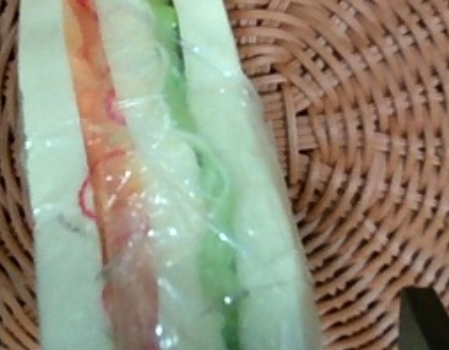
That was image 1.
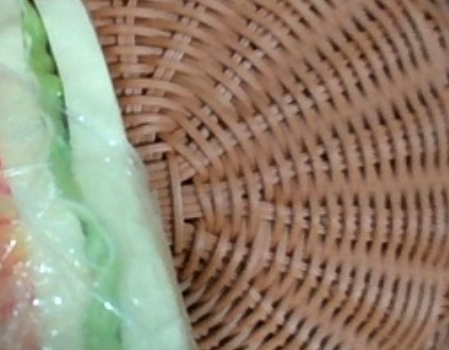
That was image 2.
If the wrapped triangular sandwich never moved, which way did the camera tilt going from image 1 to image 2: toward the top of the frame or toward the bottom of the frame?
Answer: Toward the top of the frame
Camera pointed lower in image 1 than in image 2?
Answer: Yes
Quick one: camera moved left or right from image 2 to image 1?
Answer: Left
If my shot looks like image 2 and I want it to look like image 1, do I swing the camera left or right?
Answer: Left
